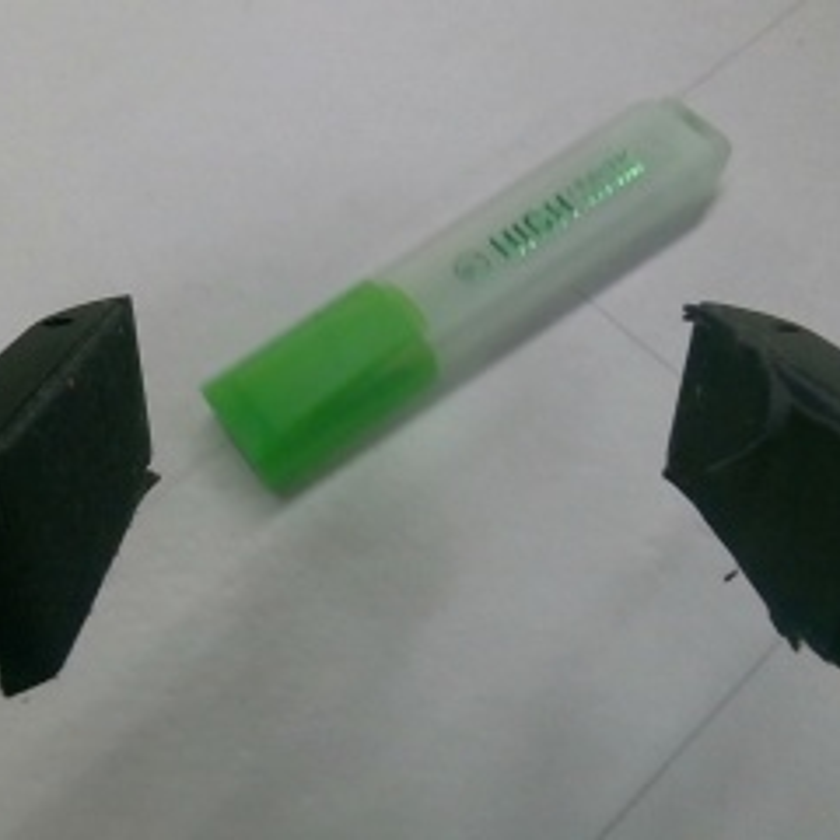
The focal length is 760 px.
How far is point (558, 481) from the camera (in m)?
0.142
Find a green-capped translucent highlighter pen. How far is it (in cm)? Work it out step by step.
Location: (439, 306)
Edges: (239, 443), (711, 128)
Size in the image = √((711 − 239)² + (443 − 128)²) = 567 px
Physical size ≈ 11.7 cm
Distance from the camera = focal length × physical size / size in the image = 760 × 11.7 / 567 = 15.7 cm
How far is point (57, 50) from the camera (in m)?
0.201
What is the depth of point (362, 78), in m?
0.189
